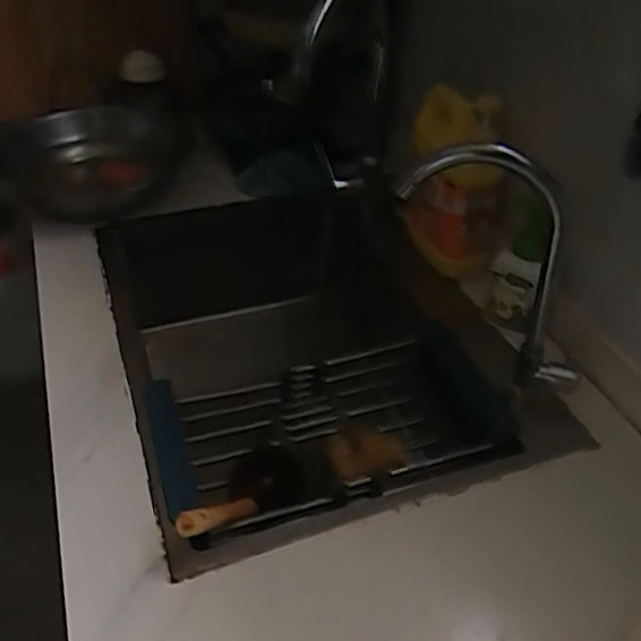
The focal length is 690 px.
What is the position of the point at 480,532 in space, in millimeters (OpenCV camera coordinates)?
(148, 196, 633)

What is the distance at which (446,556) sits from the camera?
1.993 ft

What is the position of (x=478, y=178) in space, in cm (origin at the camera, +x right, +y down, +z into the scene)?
(18.8, -16.9, 81.5)

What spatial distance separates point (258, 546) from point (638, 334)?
0.448 m

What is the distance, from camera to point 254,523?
657mm

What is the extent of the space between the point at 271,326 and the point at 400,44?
49.1cm

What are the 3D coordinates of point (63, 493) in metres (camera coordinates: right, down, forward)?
(-0.249, 0.168, 0.666)

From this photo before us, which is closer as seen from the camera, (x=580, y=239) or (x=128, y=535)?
(x=128, y=535)

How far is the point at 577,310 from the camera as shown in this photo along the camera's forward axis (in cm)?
78.5

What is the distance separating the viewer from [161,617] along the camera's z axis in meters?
0.560

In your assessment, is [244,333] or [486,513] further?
[244,333]

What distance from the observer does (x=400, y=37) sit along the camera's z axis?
1.048 meters

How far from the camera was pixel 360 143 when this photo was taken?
3.449 ft

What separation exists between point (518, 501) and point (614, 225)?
0.290 metres

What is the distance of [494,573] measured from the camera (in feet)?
1.961

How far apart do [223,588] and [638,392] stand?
472mm

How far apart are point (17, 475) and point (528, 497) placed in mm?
1483

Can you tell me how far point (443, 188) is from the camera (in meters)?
0.814

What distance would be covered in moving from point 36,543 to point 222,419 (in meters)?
1.184

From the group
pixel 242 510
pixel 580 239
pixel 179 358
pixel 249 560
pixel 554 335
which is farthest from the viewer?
pixel 179 358

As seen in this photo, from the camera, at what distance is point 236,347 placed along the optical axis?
1125 mm

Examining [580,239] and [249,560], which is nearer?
[249,560]

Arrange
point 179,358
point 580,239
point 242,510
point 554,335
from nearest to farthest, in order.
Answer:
point 242,510
point 580,239
point 554,335
point 179,358
